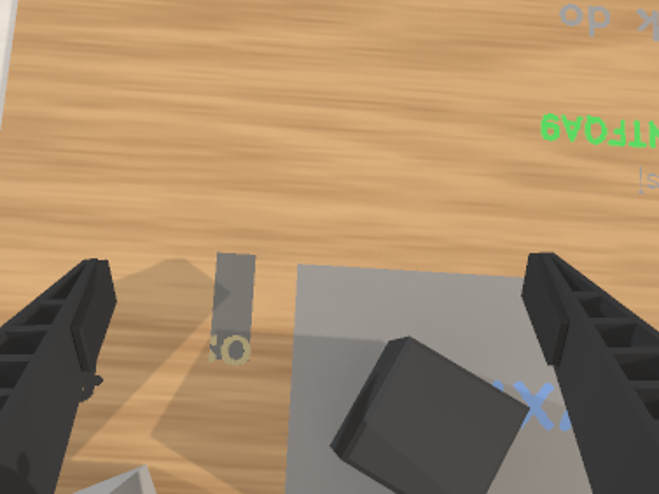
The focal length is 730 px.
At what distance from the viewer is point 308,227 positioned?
0.201 m

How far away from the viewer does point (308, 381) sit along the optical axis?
0.194 m

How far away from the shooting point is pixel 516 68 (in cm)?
21.4

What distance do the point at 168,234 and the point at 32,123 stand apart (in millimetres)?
50

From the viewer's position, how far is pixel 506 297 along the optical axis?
0.202 m

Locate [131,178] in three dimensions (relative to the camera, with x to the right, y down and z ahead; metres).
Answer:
(-0.055, -0.019, 0.199)

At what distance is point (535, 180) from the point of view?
209 millimetres

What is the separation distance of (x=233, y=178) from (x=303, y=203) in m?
0.021

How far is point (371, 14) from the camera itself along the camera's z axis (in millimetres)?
213

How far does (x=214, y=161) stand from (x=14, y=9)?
0.242 ft

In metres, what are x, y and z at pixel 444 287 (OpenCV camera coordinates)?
(0.032, 0.011, 0.201)

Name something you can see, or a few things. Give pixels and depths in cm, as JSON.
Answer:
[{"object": "cube", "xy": [429, 432], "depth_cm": 16.3}]

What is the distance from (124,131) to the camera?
0.660ft

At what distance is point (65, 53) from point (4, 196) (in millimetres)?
44

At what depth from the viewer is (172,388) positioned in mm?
191
